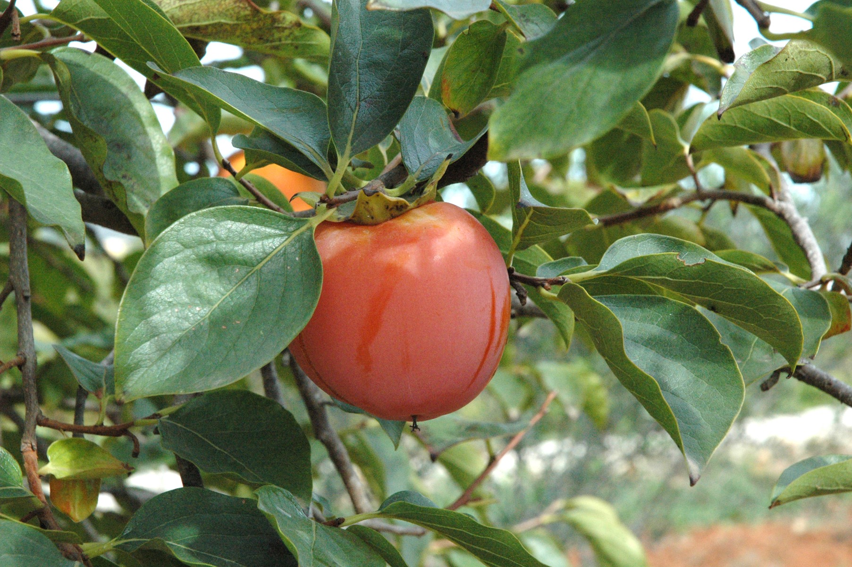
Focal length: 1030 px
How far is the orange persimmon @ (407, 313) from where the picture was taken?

12.8 inches.

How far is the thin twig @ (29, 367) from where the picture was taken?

14.9 inches.

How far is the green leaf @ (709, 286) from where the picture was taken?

13.7 inches.

